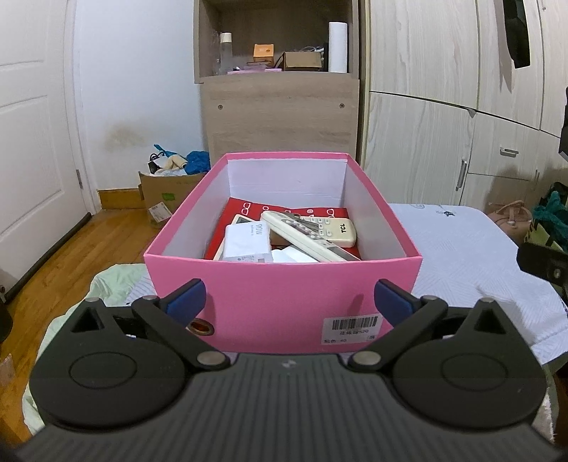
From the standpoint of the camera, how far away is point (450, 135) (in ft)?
2.288

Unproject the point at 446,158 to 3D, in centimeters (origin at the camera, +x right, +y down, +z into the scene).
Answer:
(51.1, -19.7, 73.2)

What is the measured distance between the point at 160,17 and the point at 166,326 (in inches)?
53.97

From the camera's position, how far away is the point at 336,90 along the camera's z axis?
0.688m

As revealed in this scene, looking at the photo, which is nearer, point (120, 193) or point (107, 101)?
point (107, 101)

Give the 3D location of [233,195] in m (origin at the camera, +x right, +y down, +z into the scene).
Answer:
(-0.095, -0.041, 0.459)

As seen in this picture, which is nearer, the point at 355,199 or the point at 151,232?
the point at 355,199

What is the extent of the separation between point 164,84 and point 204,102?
1.706 ft

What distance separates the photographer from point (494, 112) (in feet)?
2.101

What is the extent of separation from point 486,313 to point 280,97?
74.8 cm

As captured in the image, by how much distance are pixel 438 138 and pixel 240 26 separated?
2.757 feet

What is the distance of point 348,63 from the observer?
0.720 metres

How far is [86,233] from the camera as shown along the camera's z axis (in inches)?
42.03

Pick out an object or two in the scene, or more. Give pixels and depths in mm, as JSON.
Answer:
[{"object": "TCL remote", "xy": [340, 231], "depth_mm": 377}, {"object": "white carton", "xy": [247, 242], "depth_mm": 275}]

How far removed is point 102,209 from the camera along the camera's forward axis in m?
1.305

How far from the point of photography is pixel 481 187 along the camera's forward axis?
0.770 metres

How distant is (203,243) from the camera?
12.34 inches

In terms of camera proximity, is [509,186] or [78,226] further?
[78,226]
